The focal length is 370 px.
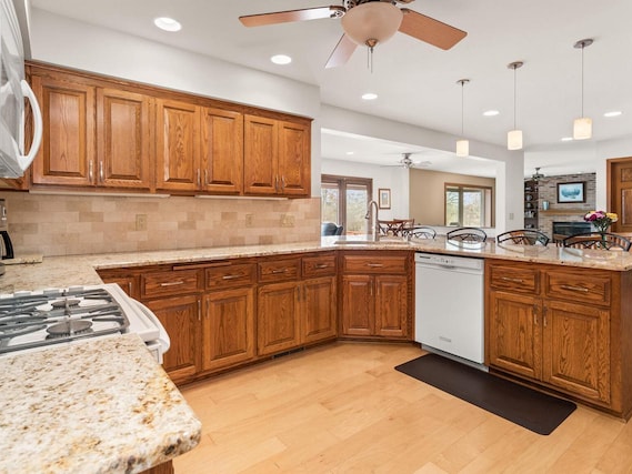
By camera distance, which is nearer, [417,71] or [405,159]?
[417,71]

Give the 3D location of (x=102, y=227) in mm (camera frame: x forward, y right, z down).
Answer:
(2761, -1584, -74)

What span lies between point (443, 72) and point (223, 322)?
9.45ft

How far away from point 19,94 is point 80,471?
1.02m

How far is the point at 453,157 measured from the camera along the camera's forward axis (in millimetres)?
7600

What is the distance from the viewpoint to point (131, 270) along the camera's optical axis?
2296 millimetres

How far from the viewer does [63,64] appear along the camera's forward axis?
7.82 ft

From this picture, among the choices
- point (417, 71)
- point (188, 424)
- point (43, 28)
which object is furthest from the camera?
point (417, 71)

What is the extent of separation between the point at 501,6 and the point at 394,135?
2770 mm

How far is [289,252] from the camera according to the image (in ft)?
9.70

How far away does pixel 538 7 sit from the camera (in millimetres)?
2320

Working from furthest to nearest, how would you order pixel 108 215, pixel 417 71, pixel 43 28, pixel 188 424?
pixel 417 71 → pixel 108 215 → pixel 43 28 → pixel 188 424

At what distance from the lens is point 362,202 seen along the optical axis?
8.91m

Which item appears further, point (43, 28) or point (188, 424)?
point (43, 28)

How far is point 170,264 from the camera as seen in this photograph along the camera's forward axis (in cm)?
244

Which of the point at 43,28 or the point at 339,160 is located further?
the point at 339,160

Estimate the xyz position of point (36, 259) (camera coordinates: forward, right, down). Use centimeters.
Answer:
(225, -169, 13)

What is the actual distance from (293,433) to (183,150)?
2.12 metres

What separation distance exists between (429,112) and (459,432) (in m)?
3.78

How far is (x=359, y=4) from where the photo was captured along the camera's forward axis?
5.90 feet

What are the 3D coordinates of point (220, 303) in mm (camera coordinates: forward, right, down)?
(2659, -684, 477)

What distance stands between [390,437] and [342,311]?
142cm

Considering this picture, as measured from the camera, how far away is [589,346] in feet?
7.13
